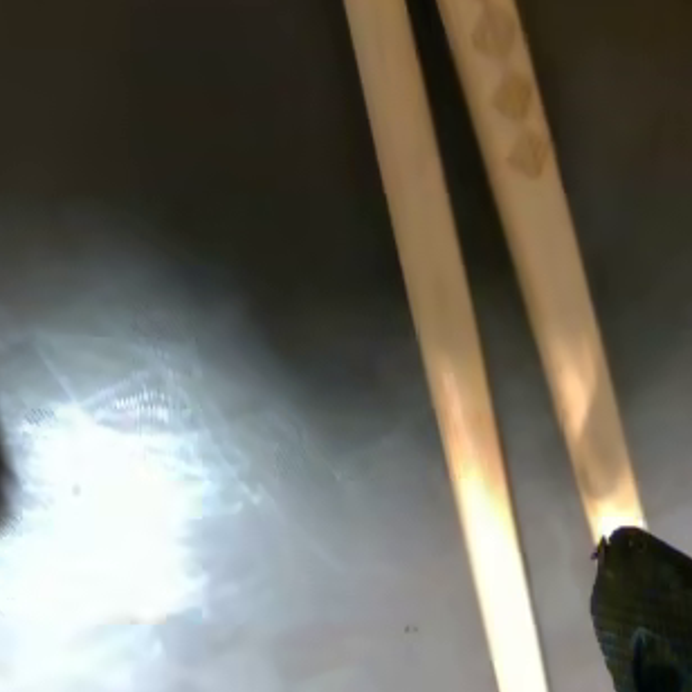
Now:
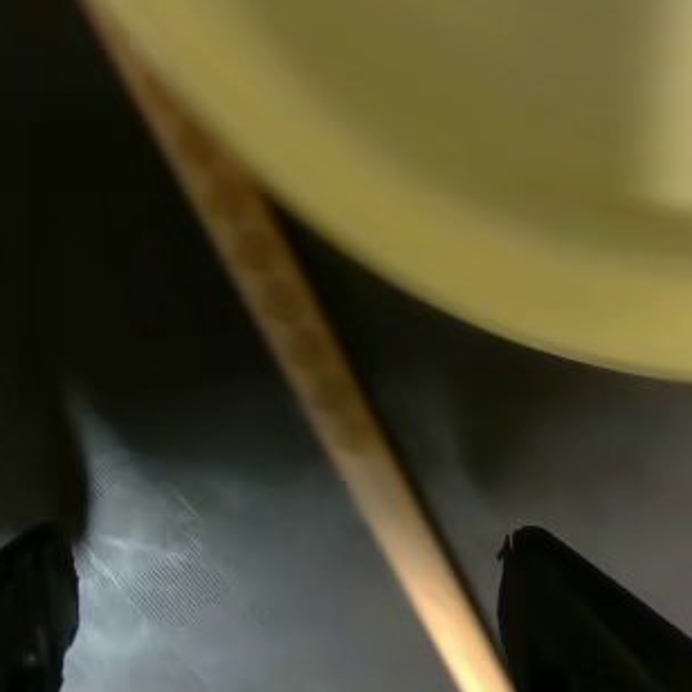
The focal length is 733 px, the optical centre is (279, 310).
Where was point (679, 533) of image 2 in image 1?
out of view
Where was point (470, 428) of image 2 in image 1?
[648, 172]
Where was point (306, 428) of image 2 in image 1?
[471, 147]
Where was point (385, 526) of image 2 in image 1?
[538, 279]
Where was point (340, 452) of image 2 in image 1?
[504, 181]
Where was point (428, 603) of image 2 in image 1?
[569, 376]
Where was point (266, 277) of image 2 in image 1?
out of view
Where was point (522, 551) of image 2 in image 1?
on the gripper
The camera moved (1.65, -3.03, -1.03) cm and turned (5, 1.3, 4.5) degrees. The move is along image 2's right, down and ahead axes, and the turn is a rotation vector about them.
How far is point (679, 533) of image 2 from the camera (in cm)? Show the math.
Same point in image 1: out of view, so can't triangulate
Depth ≈ 11.8 cm
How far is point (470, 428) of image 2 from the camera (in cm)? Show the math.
Same point in image 1: (648, 172)
Lens distortion: small
Corrected for the turn = (648, 172) rotated by (-5, -1.3, -4.5) degrees = (613, 211)
Parallax in y = 211 - 428 = -217 px
Pixels from centre = 211 - 310 = -99 px
Depth = (focal length × move down - pixels from centre × move ahead) / parallax = (733 × (-3.03) - (-99) × (-1.03)) / (-217) = (-2220.99 - 101.97) / (-217) = -2322.96 / (-217) = 10.7 cm
